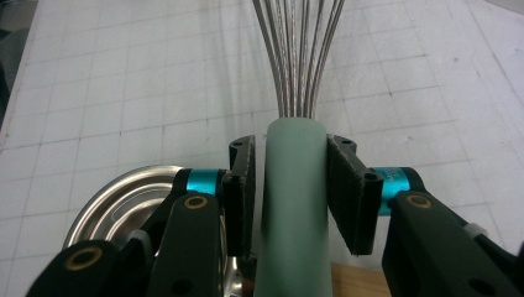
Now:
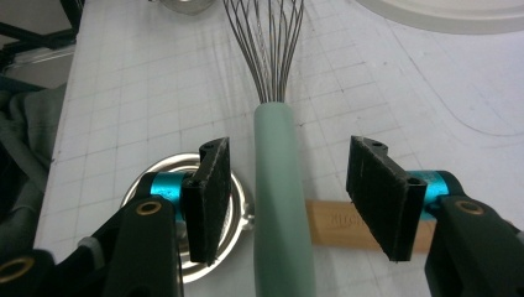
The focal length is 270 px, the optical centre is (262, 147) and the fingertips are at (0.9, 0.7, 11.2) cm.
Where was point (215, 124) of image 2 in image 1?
[211, 122]
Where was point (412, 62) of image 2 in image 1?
[496, 62]
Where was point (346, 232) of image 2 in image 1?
out of view
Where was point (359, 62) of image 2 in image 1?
[418, 54]
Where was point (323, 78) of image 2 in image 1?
[364, 72]
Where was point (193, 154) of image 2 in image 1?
[174, 167]
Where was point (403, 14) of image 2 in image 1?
out of view
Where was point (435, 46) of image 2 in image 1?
out of view
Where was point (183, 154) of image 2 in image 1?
[163, 163]
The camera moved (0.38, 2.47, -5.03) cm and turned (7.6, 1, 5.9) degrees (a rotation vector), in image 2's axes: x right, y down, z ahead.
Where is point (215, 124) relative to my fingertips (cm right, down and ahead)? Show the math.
In image 1: (211, 122)
Lens distortion: small
Without the rotation = (211, 122) rotated by (-7.6, -1, -5.9) degrees = (206, 163)
Shift in y = 163 - 124 = 39 px
Pixels from centre = 163 - 147 = 16 px
Depth = (focal length * move down - pixels from centre * move ahead) / shift = (270 * 2.47 - 16 * (-5.03)) / 39 = (666.9 - (-80.48)) / 39 = 747.38 / 39 = 19.2 cm
Right of the camera = (x - centre x) * depth / focal length = (215 - 262) * 19.2 / 270 = -3.3 cm
Down from the camera = (y - centre y) * depth / focal length = (124 - 147) * 19.2 / 270 = -1.6 cm
Offset = (right, down, depth) - fingertips = (-3.3, -1.6, 19.2) - (0.9, 0.7, 11.2) = (-4.2, -2.3, 8.0) cm
Between the fingers? no
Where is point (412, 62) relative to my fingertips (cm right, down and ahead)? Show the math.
In image 1: (496, 62)
Lens distortion: small
Without the rotation = (496, 62) rotated by (-7.6, -1, -5.9) degrees = (472, 79)
Shift in x = 472 - 412 = 60 px
Pixels from centre = 472 - 262 = 210 px
Depth = (focal length * move right - pixels from centre * move ahead) / shift = (270 * 0.38 - 210 * (-5.03)) / 60 = (102.6 - (-1056.3)) / 60 = 1158.9 / 60 = 19.3 cm
Right of the camera = (x - centre x) * depth / focal length = (412 - 262) * 19.3 / 270 = 10.7 cm
Down from the camera = (y - centre y) * depth / focal length = (62 - 147) * 19.3 / 270 = -6.1 cm
Offset = (right, down, depth) - fingertips = (10.7, -6.1, 19.3) - (0.9, 0.7, 11.2) = (9.8, -6.8, 8.1) cm
Between the fingers? no
